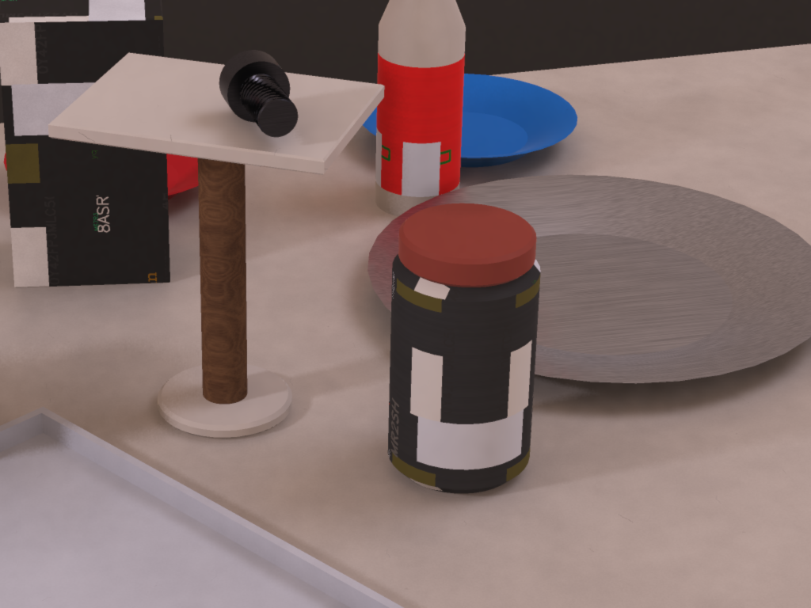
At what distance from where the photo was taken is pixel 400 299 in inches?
40.98

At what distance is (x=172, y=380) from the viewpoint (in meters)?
1.153

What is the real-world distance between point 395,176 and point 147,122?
1.073ft

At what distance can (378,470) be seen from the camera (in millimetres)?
1093

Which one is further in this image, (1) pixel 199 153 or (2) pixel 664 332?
(2) pixel 664 332

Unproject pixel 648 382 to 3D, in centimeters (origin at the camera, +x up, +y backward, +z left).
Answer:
(-4.3, -118.0, -13.1)

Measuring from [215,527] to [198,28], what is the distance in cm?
263.8

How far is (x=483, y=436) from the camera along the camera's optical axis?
41.55 inches

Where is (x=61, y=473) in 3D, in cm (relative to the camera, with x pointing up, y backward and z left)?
(-8.3, -107.8, 17.0)

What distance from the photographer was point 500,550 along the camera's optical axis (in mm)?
1032

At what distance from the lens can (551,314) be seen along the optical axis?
1239 millimetres

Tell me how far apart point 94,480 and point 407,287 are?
0.606 feet

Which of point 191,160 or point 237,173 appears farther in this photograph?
point 191,160

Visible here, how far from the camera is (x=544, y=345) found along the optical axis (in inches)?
47.48

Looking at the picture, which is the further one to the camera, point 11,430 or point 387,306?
point 387,306

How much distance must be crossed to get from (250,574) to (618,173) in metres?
0.517

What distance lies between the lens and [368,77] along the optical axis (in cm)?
341.9

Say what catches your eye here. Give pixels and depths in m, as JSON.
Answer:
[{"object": "bolt", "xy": [259, 92], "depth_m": 1.020}]
